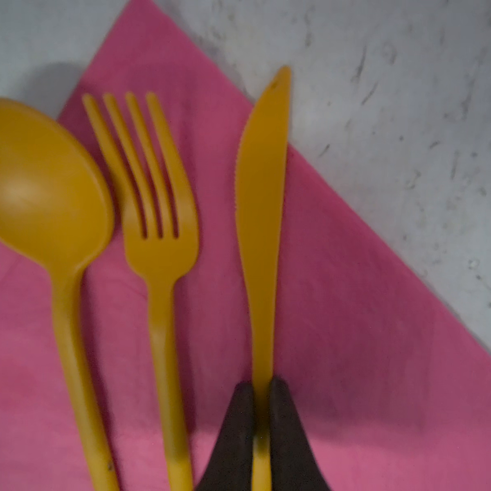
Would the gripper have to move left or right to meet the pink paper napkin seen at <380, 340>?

Right

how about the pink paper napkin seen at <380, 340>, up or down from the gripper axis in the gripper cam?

Up

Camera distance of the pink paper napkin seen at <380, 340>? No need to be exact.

88 millimetres

